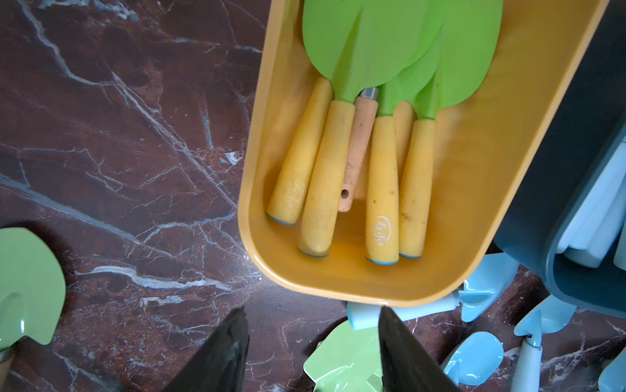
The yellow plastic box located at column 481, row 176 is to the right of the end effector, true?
yes
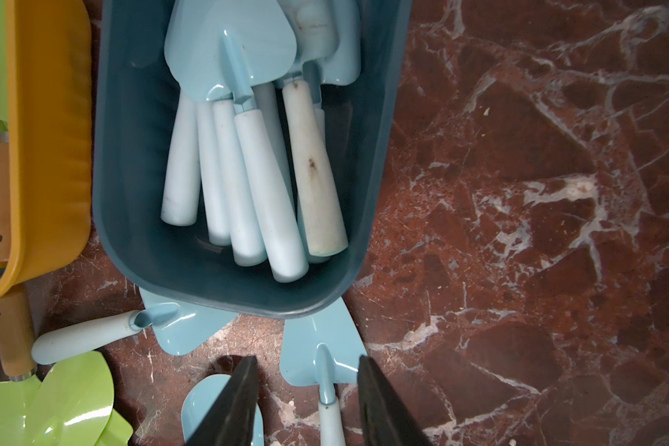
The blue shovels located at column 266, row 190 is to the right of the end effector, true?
no
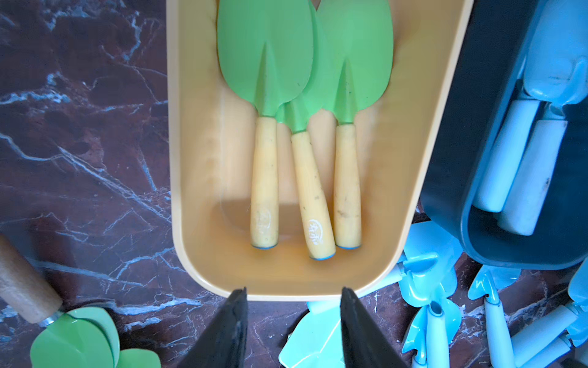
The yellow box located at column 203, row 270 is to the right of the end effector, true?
no
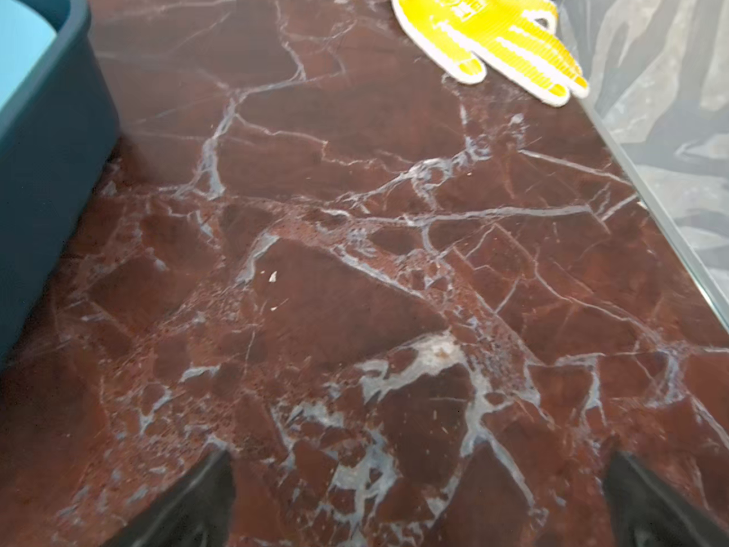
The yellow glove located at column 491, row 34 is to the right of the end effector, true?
yes
